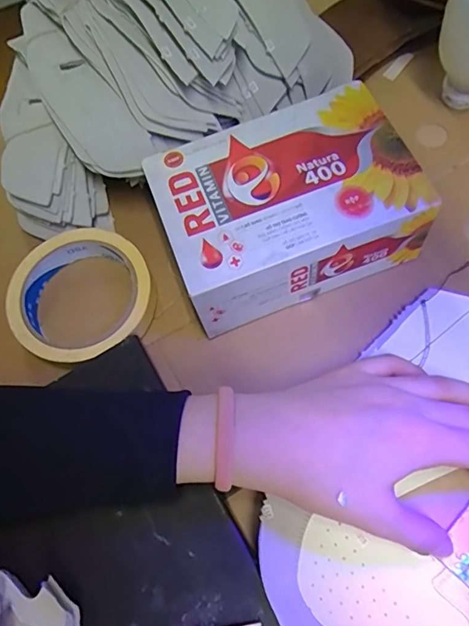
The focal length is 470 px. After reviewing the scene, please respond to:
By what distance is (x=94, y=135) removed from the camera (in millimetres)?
323

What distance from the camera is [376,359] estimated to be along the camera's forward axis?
29.1cm

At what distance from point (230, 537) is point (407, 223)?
20.6 centimetres

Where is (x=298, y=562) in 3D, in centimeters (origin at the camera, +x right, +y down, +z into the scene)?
(3.6, 13.8, 26.3)

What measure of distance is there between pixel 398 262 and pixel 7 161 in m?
0.295

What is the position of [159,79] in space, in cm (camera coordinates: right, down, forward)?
(-4.9, -15.2, 30.7)

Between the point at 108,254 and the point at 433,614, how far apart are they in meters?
0.301

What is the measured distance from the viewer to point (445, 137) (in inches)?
14.69

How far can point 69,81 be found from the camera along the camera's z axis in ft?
1.106

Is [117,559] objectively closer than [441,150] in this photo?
Yes

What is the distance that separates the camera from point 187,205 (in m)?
0.289

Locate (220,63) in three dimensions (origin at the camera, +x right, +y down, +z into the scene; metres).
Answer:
(-0.009, -0.161, 0.304)

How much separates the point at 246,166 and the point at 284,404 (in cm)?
14.9

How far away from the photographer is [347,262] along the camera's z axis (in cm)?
29.8

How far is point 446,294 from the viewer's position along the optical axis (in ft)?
1.029

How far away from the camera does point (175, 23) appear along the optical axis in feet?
0.963

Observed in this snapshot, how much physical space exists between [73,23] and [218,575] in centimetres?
36.1

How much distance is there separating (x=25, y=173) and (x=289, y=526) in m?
0.299

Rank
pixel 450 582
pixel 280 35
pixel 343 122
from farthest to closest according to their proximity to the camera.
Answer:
1. pixel 280 35
2. pixel 343 122
3. pixel 450 582

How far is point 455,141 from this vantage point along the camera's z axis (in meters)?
0.370

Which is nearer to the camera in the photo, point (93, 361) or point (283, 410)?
point (283, 410)

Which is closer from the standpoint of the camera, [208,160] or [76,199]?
[208,160]

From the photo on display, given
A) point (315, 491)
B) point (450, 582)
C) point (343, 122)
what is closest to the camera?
point (315, 491)
